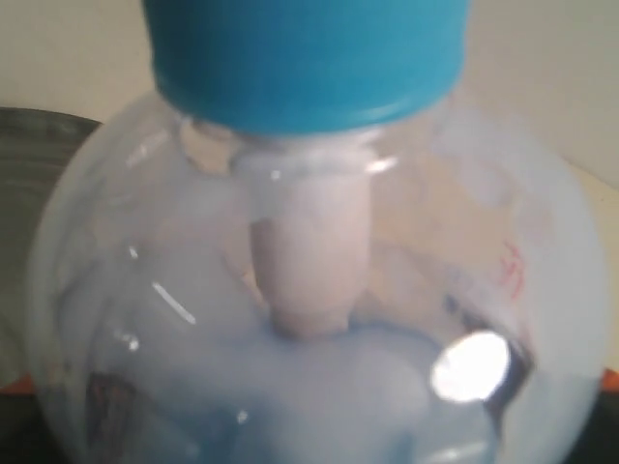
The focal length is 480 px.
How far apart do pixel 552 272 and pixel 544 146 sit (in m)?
0.159

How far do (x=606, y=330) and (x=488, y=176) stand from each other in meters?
0.136

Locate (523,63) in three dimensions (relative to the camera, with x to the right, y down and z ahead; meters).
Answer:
(0.192, -0.134, 0.428)

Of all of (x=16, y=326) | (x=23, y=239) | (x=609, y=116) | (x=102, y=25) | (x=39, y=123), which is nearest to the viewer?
(x=16, y=326)

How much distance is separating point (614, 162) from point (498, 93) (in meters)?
0.117

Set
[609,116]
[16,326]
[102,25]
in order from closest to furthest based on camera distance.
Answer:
[16,326] → [609,116] → [102,25]

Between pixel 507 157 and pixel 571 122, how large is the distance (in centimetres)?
7.1

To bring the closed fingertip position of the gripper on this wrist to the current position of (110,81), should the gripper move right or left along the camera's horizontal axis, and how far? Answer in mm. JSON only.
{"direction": "left", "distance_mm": 161}

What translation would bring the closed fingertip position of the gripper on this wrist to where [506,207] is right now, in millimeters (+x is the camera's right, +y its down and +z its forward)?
(149, -38, 244)

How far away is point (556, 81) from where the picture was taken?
0.418 meters

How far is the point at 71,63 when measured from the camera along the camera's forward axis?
39.2 centimetres

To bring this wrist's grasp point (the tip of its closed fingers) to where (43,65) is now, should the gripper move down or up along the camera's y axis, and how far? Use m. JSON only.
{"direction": "up", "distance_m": 0.152}

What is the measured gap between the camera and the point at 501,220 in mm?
351

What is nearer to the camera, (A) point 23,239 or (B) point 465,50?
(A) point 23,239

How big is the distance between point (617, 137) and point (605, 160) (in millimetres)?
24

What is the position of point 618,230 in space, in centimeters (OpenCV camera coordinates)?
(25.4, 1.4, 39.4)

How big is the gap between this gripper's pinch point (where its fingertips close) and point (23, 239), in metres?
0.218

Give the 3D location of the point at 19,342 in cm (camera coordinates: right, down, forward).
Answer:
(-13.7, 6.1, 22.9)

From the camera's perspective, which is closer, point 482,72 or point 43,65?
point 43,65

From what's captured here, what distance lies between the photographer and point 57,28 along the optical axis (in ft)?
1.388

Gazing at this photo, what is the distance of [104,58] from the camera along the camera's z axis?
40.8 cm

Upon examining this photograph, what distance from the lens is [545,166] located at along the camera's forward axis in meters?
0.422

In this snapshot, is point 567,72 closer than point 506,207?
No

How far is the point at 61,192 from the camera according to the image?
0.289 metres

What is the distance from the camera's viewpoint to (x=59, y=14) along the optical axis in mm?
439

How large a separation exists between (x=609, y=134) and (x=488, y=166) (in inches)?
4.52

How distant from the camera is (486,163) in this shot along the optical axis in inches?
15.56
